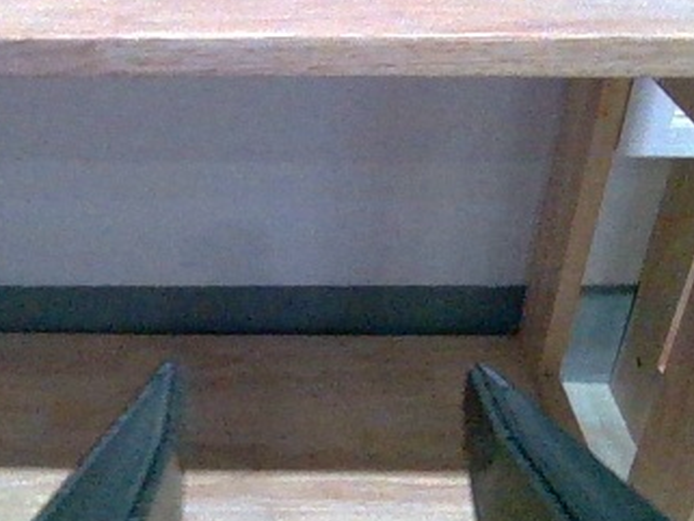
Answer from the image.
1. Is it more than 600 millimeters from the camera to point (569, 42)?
No
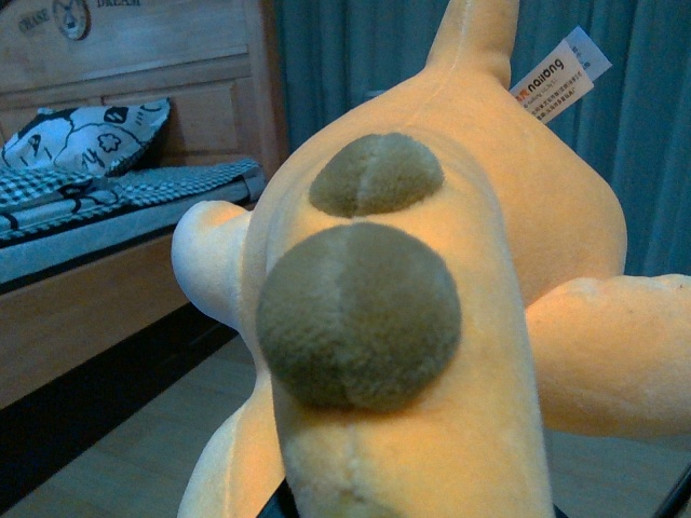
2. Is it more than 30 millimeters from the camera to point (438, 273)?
Yes
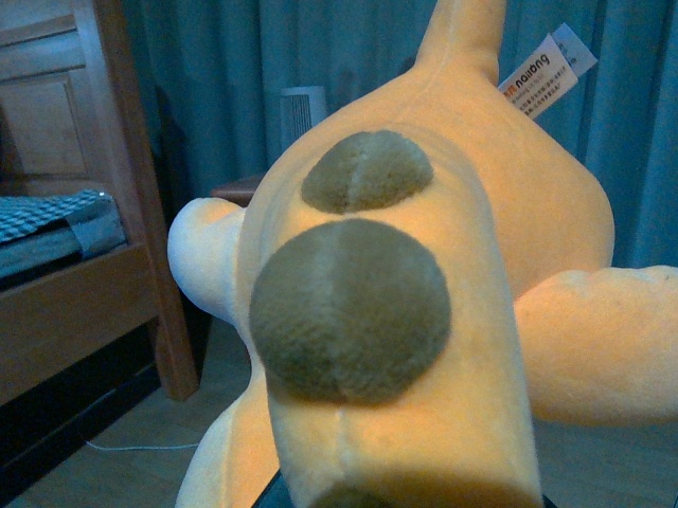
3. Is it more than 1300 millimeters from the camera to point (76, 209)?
No
